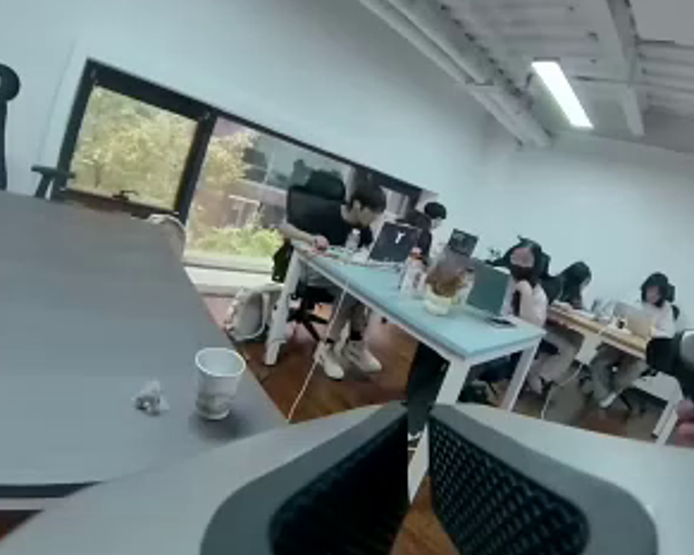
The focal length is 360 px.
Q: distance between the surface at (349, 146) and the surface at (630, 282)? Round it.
About 3.2 meters apart.
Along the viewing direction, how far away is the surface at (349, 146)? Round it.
Estimated at 3.1 meters.
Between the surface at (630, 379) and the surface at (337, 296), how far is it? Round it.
The distance is about 2.5 meters.
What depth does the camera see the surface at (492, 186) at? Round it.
4.3 meters.
